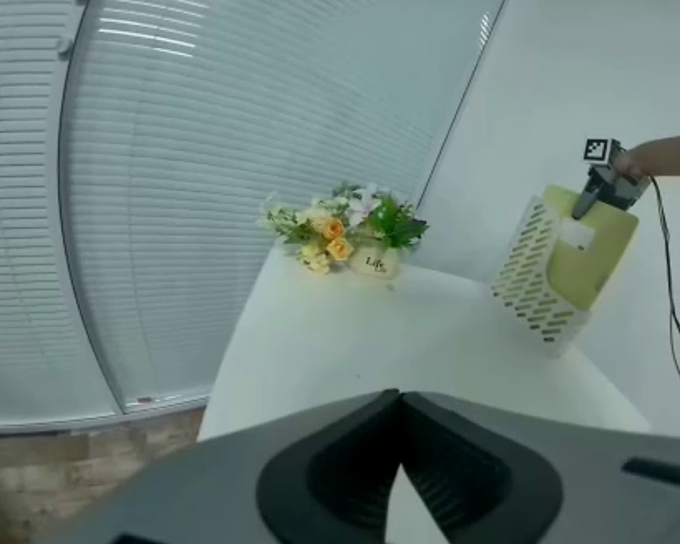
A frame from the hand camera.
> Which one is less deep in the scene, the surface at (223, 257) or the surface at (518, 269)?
the surface at (518, 269)
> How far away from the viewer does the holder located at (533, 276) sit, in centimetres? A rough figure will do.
around 48 cm
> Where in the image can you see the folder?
(596, 259)
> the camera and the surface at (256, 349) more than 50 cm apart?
no
